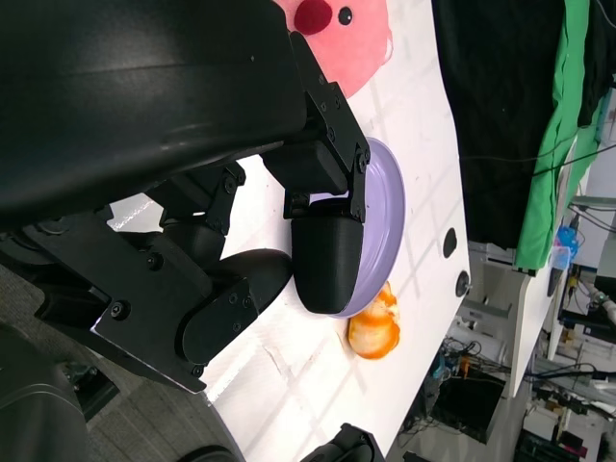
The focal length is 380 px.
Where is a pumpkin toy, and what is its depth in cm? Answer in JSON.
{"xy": [374, 326], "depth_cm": 45.5}
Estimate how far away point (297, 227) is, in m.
0.14
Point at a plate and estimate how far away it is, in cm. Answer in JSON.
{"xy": [385, 201], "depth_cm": 47.2}
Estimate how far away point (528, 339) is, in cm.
126.2
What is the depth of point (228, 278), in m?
0.10
